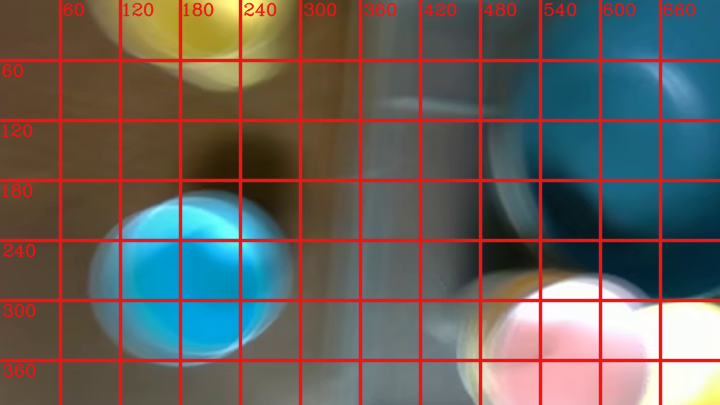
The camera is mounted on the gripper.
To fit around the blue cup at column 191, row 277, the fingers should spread 7.8 cm.
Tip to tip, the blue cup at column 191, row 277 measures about 12.6 cm.
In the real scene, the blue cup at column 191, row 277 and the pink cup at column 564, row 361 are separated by 22.4 cm, point to point.
